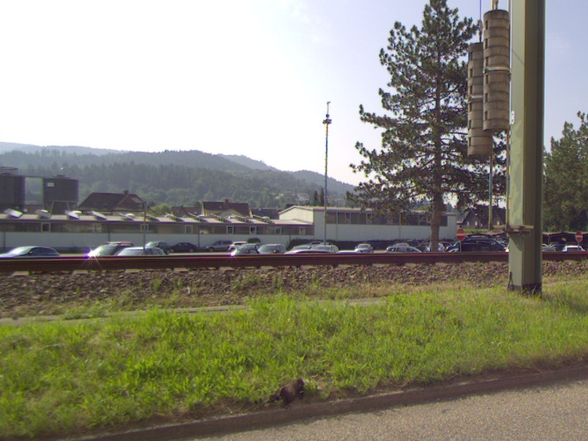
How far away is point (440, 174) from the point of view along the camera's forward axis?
1171 inches

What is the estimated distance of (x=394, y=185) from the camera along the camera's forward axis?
27.6m

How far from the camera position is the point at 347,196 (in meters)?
31.9

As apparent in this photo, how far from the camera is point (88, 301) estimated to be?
7071 mm

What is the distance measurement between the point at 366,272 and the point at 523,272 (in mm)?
2380

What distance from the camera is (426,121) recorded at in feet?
91.6

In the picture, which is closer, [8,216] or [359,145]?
[359,145]

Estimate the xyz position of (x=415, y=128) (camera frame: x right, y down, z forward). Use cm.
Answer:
(571, -417, 2756)

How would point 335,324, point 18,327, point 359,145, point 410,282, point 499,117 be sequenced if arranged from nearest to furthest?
point 18,327
point 335,324
point 499,117
point 410,282
point 359,145

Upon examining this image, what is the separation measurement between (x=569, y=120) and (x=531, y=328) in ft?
98.8

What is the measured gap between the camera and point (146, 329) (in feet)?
19.0

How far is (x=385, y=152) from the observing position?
2888cm

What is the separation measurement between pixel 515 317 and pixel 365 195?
24.2 metres

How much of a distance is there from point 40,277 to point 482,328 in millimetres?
5484

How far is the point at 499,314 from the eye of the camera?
23.1 feet

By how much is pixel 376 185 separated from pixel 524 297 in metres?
21.5

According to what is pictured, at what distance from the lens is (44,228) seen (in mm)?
86453

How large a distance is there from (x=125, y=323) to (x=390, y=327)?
8.51 ft

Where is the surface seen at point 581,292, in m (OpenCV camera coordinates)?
(4.28, 1.04, 8.25)

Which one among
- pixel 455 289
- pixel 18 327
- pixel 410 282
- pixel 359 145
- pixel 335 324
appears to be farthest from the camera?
pixel 359 145

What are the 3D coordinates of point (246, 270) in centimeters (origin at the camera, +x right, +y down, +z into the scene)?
(-63, 68, 862)

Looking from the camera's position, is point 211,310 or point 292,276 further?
point 292,276

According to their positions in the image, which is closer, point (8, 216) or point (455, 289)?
point (455, 289)
